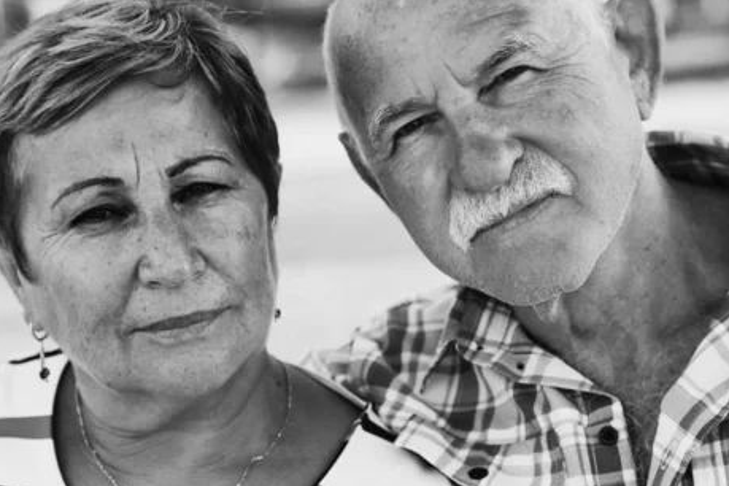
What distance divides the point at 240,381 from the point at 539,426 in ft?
1.84

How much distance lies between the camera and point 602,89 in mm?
2155

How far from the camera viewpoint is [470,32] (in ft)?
6.78

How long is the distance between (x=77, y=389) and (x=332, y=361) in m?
0.52

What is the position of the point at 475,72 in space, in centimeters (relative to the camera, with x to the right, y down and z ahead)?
(18, -28, 207)

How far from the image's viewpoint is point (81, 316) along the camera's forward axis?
217 centimetres

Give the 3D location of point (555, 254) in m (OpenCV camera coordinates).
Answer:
(0.32, 0.02, 2.08)

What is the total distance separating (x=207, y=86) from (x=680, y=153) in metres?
0.98

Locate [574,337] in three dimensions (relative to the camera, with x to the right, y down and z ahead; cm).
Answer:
(40, 18, 235)

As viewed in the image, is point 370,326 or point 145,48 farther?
point 370,326

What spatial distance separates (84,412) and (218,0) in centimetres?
87

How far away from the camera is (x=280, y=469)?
2.30m

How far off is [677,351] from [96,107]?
113 centimetres

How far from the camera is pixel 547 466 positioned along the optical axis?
2.20 metres

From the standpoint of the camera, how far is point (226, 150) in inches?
87.4

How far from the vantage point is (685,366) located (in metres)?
2.24

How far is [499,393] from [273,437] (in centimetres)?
44

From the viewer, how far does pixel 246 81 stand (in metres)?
2.30

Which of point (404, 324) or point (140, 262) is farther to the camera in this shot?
point (404, 324)

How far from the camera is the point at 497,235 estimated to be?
208cm
